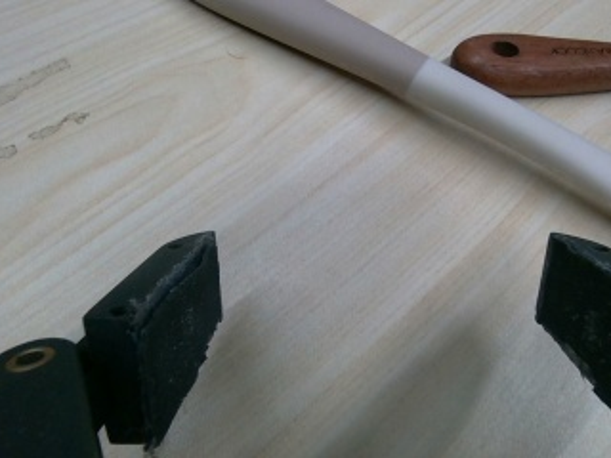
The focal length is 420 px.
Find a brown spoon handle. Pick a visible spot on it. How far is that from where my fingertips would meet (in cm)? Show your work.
Where the fingertips would meet: pixel (379, 256), depth ≈ 11.4 cm
Brown spoon handle: pixel (524, 63), depth ≈ 14.3 cm
Forward = object depth − fingertip depth = 14.3 − 11.4 = 2.9 cm
Right of the fingertips ≈ 5.3 cm
Down from the fingertips ≈ -6.5 cm
Total distance = √(forward² + right² + down²) = √(2.9² + 5.3² + (-6.5)²) = 8.9 cm
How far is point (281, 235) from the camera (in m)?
0.122
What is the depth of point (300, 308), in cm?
11.3
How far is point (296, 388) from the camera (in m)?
0.104
